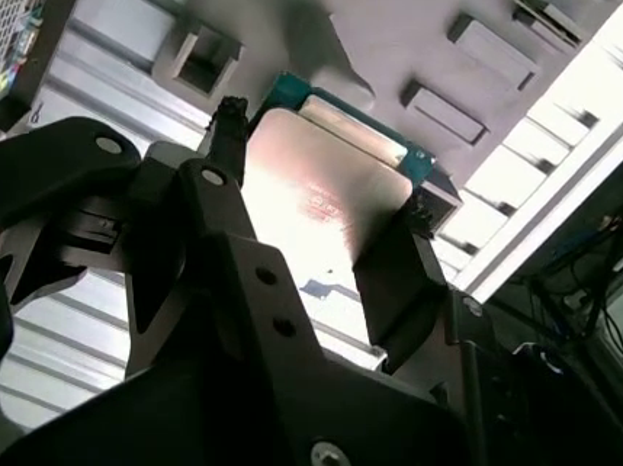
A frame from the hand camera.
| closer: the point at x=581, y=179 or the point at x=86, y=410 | the point at x=86, y=410 |
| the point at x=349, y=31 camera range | 345 mm |
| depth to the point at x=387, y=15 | 341 mm |
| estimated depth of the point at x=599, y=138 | 403 mm |
